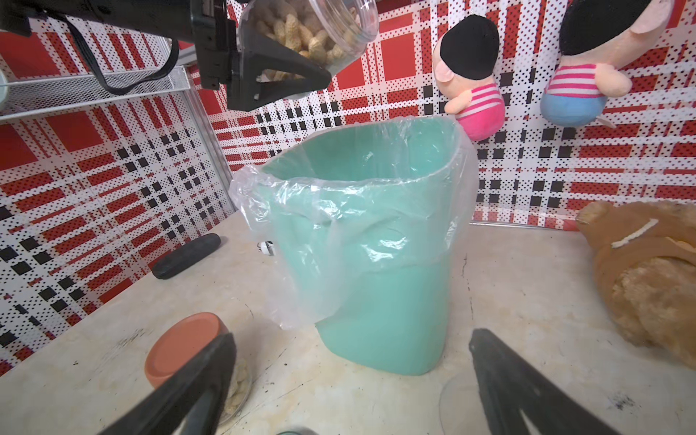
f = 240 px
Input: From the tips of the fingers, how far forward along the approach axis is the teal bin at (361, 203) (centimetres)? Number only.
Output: 9.9
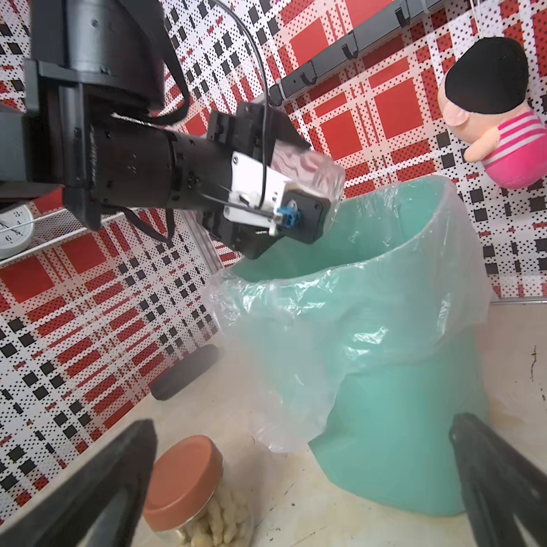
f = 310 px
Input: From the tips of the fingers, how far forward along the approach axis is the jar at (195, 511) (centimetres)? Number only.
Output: 10.0
